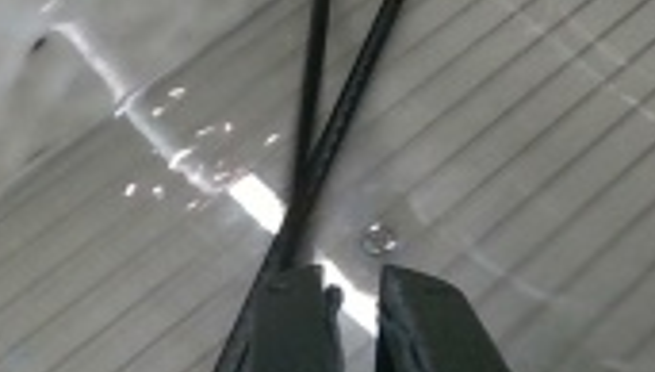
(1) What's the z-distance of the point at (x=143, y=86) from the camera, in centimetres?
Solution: 21.9 cm
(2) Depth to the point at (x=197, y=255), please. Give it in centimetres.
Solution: 19.7 cm
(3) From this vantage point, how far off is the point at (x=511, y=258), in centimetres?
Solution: 19.6 cm
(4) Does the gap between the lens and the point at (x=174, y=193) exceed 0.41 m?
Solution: No
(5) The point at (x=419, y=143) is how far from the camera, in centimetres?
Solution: 21.1 cm
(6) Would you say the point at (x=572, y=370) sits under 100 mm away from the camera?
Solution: No
